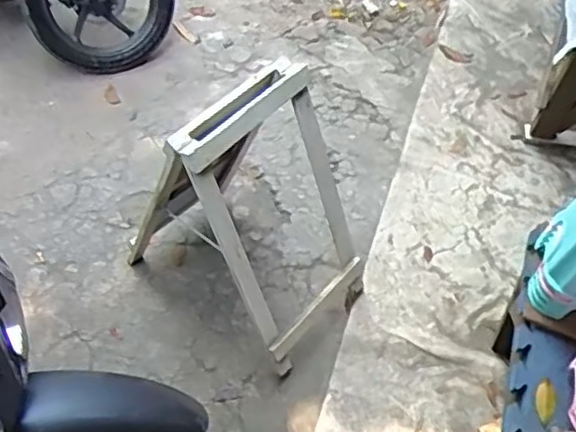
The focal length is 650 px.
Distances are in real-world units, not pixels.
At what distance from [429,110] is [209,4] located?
877 mm

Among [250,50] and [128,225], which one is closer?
[128,225]

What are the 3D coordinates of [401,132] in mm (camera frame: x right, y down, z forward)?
(340, -251, 1983)

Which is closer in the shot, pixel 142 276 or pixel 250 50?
pixel 142 276

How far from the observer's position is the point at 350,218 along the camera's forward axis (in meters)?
1.775

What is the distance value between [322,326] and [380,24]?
3.977ft

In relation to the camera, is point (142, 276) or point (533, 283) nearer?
point (533, 283)

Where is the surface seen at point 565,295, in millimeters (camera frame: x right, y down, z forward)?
(438, 126, 1058)

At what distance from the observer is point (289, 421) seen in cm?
143.9

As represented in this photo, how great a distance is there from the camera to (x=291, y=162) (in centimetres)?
191.5

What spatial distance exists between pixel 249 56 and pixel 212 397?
118.0 centimetres

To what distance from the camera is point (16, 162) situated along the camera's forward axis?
1832 mm

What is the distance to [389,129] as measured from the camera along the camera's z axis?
1.983m

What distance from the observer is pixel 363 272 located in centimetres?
164.9

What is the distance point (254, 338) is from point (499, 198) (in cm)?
81.4

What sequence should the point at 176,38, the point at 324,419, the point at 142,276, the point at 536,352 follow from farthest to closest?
the point at 176,38 → the point at 142,276 → the point at 324,419 → the point at 536,352

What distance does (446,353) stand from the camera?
1.555 meters

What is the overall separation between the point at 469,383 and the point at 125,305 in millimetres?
836

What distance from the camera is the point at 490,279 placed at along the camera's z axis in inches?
66.47

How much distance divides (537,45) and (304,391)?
144.3 cm

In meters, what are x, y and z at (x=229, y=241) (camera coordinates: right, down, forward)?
(-0.112, 0.049, 1.241)

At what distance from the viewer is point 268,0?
237.2 cm

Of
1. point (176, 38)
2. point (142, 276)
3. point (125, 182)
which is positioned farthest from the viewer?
point (176, 38)
